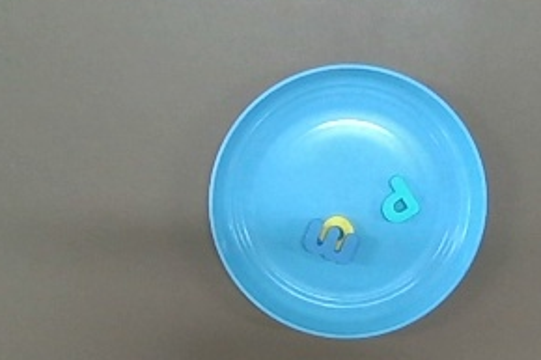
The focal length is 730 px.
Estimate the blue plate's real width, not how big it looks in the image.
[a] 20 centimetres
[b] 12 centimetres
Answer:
a
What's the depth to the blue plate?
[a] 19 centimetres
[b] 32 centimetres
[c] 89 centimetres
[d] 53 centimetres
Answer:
d
